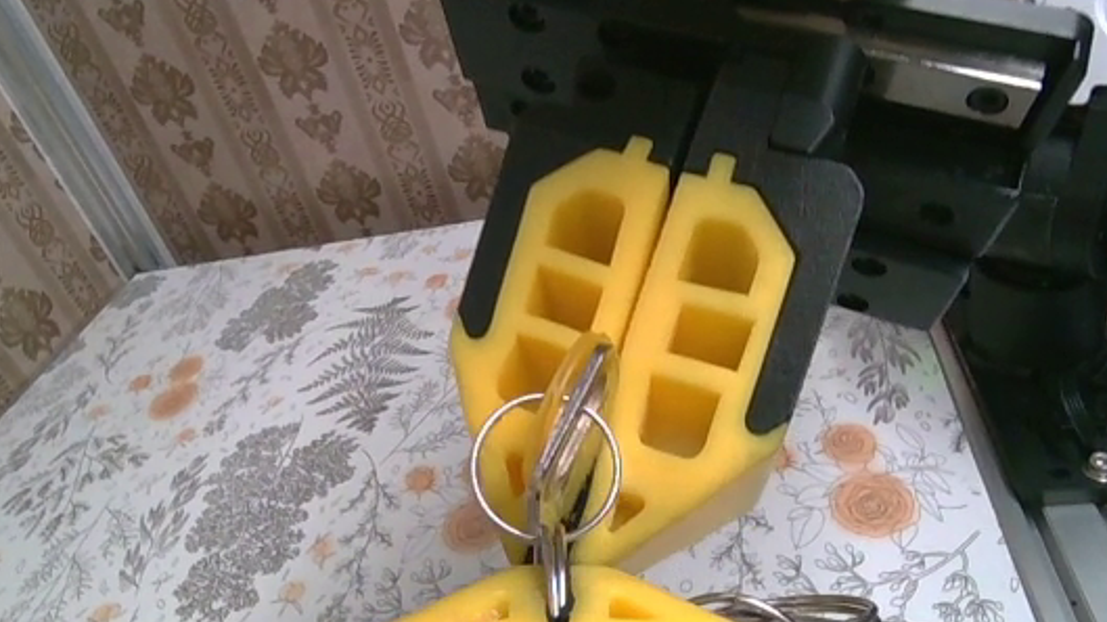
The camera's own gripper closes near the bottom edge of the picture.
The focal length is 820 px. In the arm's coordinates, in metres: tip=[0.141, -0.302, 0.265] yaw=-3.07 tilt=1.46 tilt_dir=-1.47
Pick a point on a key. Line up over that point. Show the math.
Key: pixel (582, 413)
Spot straight below the gripper: below the picture
Gap right in the picture ~ 0.006 m
Gap up in the picture ~ 0.025 m
Picture right, in the arm's axes = (cos(yaw), sin(yaw)) = (cos(-3.07), sin(-3.07)) = (-0.997, -0.072)
Picture up, in the arm's axes = (-sin(yaw), cos(yaw)) = (0.072, -0.997)
Move = gap right * picture right + gap up * picture up = 0.006 * (-0.997, -0.072) + 0.025 * (0.072, -0.997) = (-0.004, -0.025) m
Target = tip + move = (0.141, -0.302) + (-0.004, -0.025) = (0.137, -0.327) m
Distance to move = sqrt((-0.004)**2 + (-0.025)**2) = 0.025 m
Lined up already (within 0.02 m)? 0.025 >= 0.02, so no
